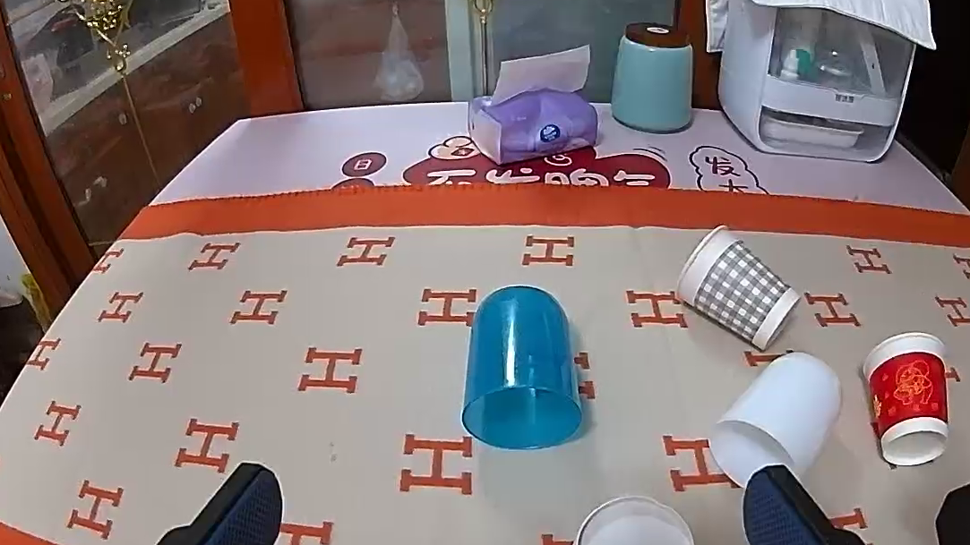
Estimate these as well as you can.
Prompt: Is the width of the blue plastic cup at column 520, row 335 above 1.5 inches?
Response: yes

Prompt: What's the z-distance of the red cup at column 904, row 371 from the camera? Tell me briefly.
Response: Its depth is about 12 inches.

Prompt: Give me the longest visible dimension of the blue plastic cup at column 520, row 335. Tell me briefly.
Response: It's 4 inches long.

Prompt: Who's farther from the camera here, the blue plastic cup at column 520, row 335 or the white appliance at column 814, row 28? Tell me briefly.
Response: The white appliance is the more distant one.

